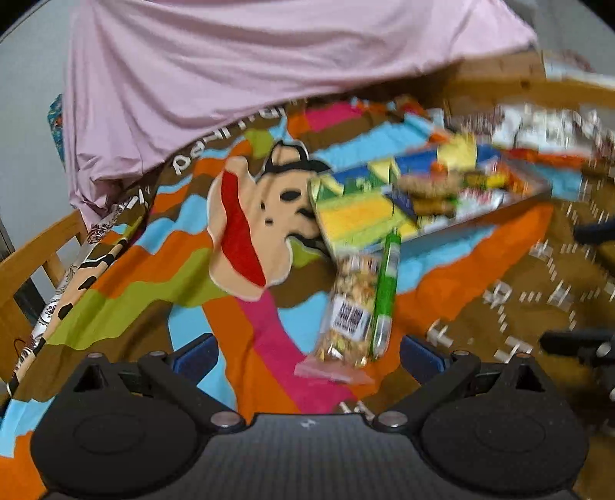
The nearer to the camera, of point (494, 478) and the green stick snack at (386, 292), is point (494, 478).
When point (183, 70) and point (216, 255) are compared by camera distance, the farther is point (183, 70).
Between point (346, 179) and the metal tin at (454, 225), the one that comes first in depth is the metal tin at (454, 225).
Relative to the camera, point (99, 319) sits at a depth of 25 centimeters.
